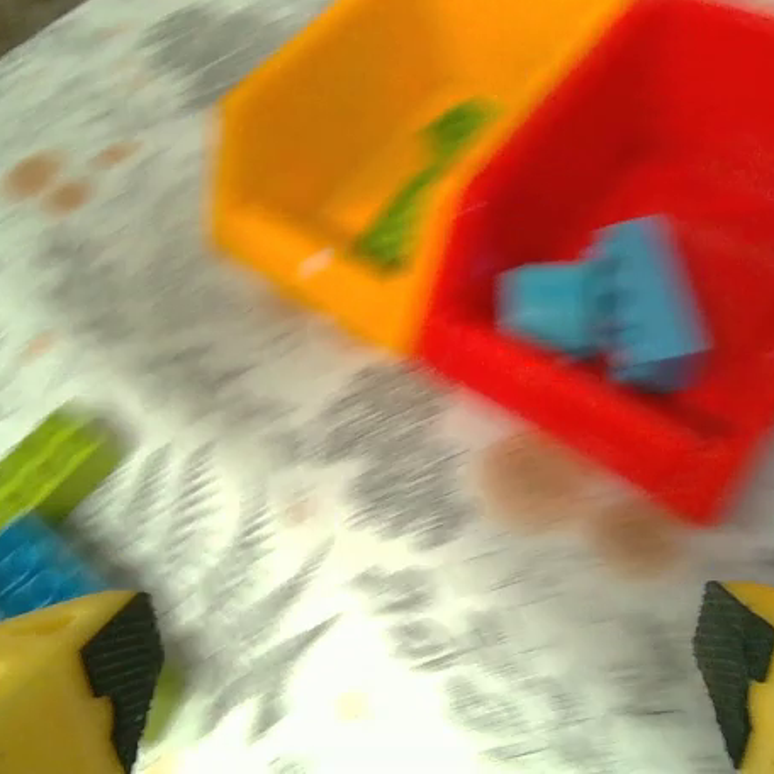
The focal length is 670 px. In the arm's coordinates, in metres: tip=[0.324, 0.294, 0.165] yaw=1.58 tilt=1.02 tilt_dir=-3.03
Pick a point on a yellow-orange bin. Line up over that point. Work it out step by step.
Yellow-orange bin: at (323, 141)
Going straight down, the gripper lands at: (502, 714)
Offset right in the picture ~ -0.063 m
Offset up in the picture ~ 0.244 m
Picture right, in the arm's axes = (cos(yaw), sin(yaw)) = (cos(1.58), sin(1.58)) = (-0.009, 1.000)
Picture up, in the arm's axes = (-sin(yaw), cos(yaw)) = (-1.000, -0.009)
Move = offset right * picture right + offset up * picture up = -0.063 * (-0.009, 1.000) + 0.244 * (-1.000, -0.009) = (-0.243, -0.065) m
Goal = tip + move = (0.324, 0.294) + (-0.243, -0.065) = (0.081, 0.229) m
Length of the move = sqrt((-0.243)**2 + (-0.065)**2) = 0.252 m
Lined up before moving (within 0.02 m)? 0.252 >= 0.02, so no
